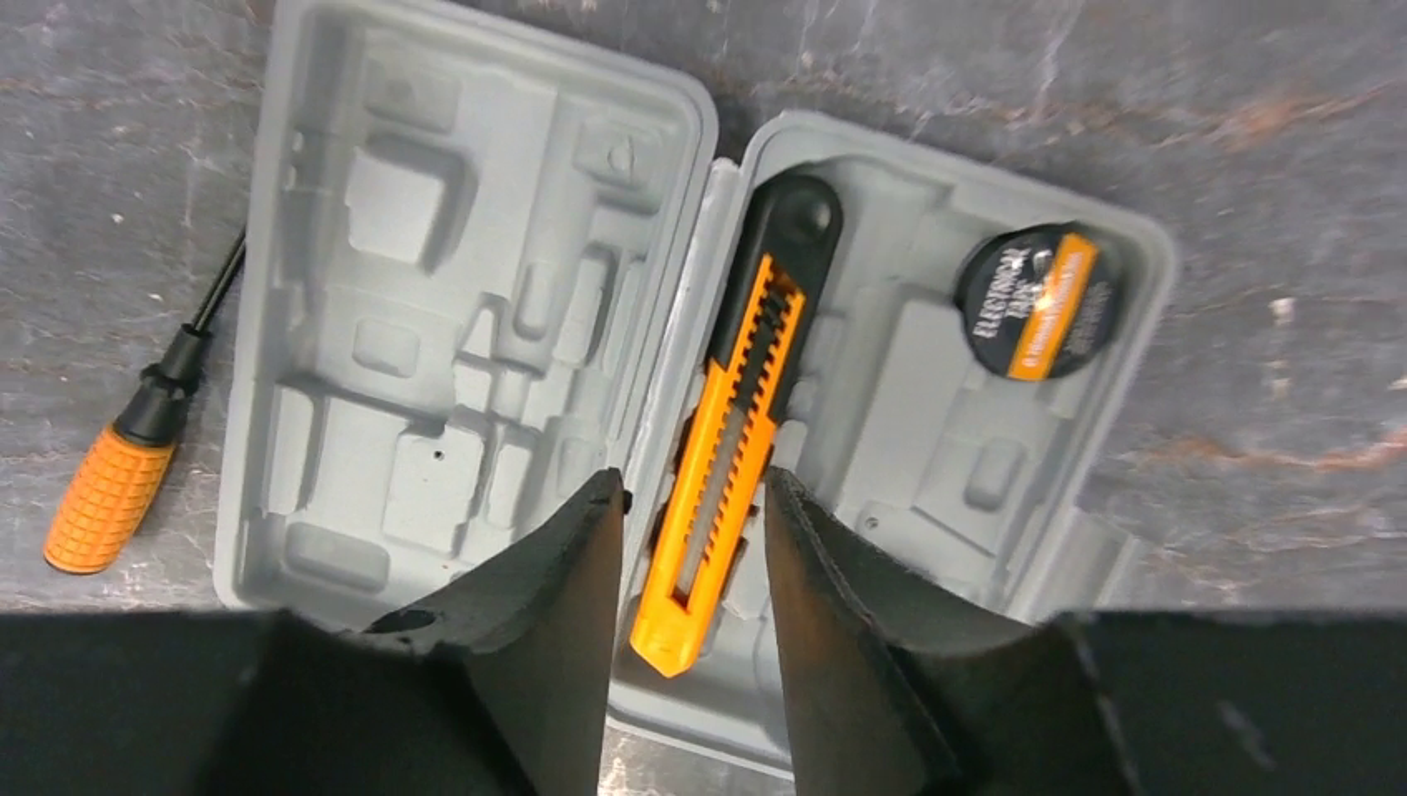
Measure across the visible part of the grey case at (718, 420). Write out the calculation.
Real span ≈ 29.4 cm
Opposite edges: (245, 278), (1136, 547)
Span in the image = √((1136 - 245)² + (547 - 278)²) = 931 px
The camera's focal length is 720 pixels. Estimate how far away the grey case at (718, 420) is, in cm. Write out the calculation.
Distance from the camera = focal length · real span / span in the image = 720 · 29.4 / 931 = 22.7 cm
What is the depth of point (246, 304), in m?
0.212
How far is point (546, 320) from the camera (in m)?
0.219
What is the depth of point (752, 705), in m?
0.248
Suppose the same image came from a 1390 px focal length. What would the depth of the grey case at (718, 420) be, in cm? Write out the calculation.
Distance from the camera = focal length · real span / span in the image = 1390 · 29.4 / 931 = 43.9 cm
